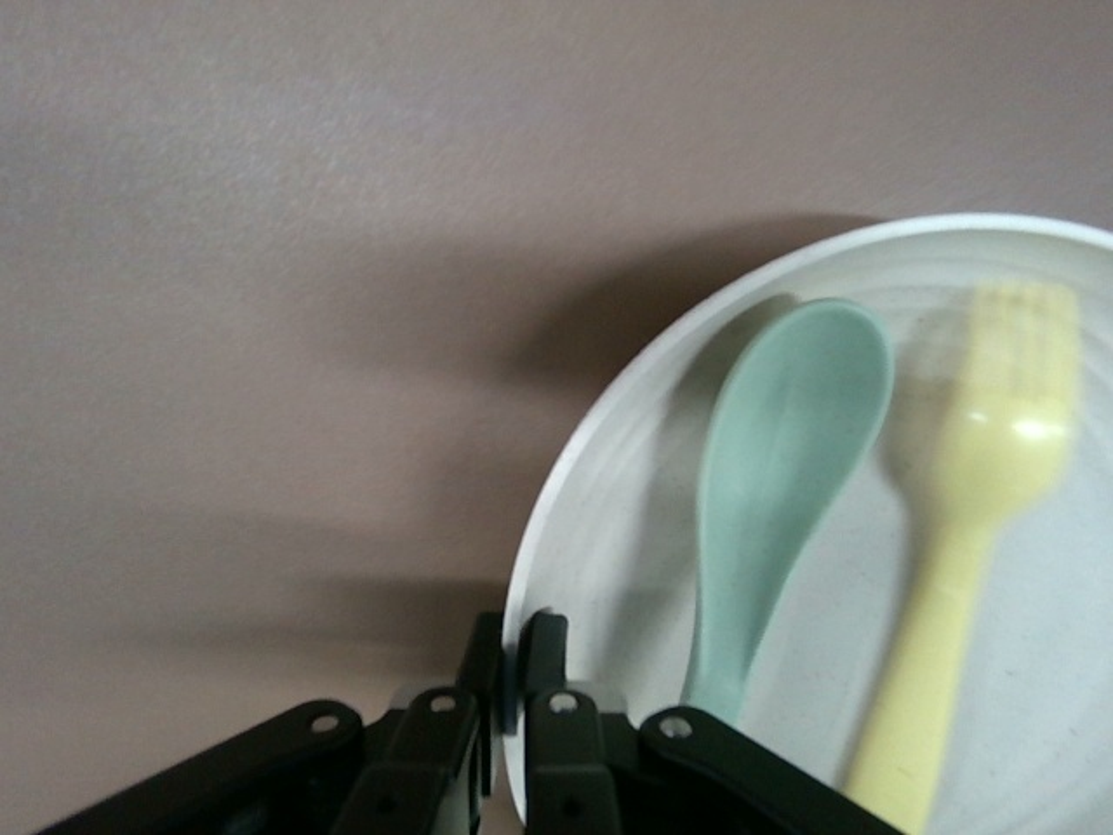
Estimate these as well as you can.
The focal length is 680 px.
Measured along its longest side, the spoon is about 8.2 cm.
